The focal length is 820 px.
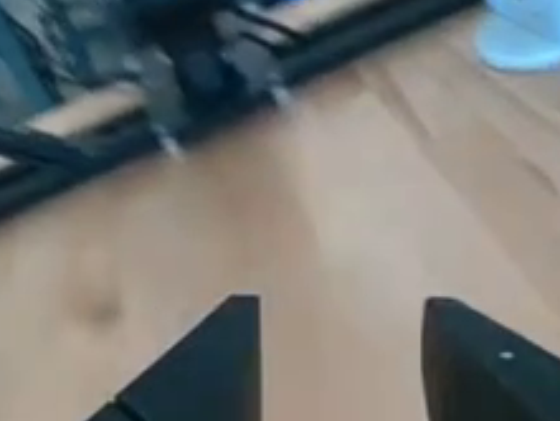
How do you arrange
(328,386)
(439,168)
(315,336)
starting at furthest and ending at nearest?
(439,168), (315,336), (328,386)

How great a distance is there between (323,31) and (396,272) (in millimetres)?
339

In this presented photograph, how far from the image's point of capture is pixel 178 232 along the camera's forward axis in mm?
619

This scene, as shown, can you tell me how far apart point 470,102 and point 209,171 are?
215 mm

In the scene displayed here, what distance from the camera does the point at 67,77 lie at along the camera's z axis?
8.164ft

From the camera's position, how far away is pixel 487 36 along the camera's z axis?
66.4 cm

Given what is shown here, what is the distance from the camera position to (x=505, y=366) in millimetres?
83

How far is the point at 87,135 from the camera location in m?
0.76

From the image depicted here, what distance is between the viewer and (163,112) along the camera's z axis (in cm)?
72.5

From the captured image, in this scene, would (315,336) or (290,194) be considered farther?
(290,194)

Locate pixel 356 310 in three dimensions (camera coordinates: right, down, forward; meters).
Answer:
(0.045, 0.058, 0.484)

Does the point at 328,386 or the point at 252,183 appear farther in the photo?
the point at 252,183

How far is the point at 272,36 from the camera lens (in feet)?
2.58

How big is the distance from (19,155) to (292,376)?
0.38m

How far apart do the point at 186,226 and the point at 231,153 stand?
0.09m

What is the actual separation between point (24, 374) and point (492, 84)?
39.7 centimetres

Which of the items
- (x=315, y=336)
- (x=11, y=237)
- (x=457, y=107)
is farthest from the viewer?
(x=11, y=237)

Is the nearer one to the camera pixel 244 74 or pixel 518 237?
pixel 518 237

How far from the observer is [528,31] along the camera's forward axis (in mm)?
638

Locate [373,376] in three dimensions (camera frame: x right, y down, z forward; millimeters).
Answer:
(50, 88, 441)

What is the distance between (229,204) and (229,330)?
0.54 m

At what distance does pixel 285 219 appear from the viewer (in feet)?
1.92

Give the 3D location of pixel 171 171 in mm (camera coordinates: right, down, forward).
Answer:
(-93, -34, 699)
